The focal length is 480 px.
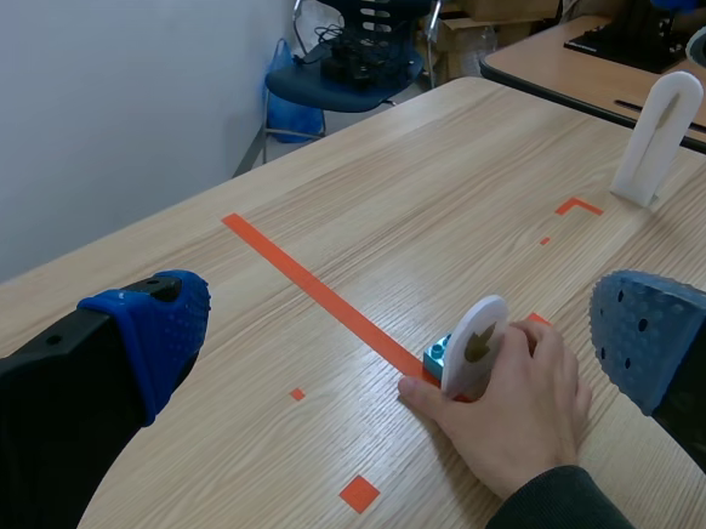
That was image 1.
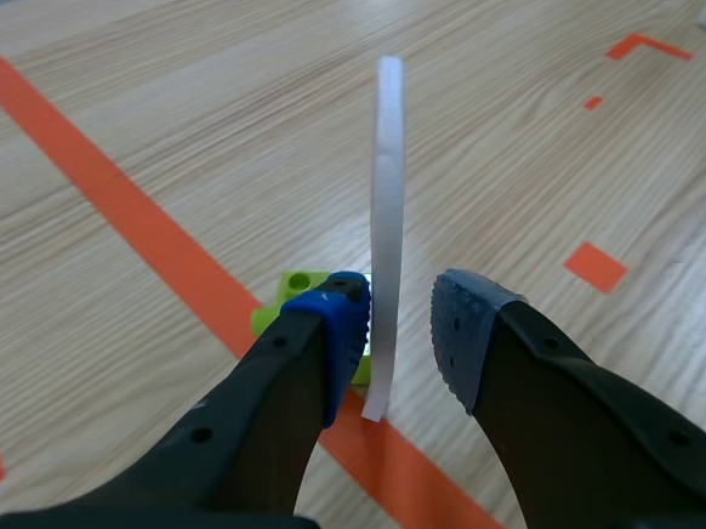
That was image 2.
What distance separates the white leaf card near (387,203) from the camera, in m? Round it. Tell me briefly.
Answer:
0.11 meters or so.
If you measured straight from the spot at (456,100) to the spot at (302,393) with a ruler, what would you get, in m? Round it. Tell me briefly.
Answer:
Around 0.21 meters, point to point.
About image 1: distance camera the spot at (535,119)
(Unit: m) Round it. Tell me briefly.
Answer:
Around 0.71 meters.
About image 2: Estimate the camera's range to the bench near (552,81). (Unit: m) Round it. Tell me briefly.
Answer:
Estimated at 0.27 meters.
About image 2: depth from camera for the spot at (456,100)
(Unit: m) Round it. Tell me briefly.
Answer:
0.26 meters.
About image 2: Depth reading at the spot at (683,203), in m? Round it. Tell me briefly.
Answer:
Estimated at 0.21 meters.
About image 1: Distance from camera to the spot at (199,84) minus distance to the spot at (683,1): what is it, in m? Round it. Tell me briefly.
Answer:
Around 1.08 meters, I think.
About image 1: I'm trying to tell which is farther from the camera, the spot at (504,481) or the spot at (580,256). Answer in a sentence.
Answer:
The spot at (580,256) is more distant.
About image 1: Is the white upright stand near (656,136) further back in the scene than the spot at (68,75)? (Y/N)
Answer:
N.
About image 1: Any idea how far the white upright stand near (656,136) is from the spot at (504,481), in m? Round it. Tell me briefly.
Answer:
0.41 meters or so.
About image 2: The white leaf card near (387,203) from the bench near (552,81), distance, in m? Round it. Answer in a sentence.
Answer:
It comes to 0.21 meters.
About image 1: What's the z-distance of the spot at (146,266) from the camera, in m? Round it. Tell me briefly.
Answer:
Around 0.48 meters.
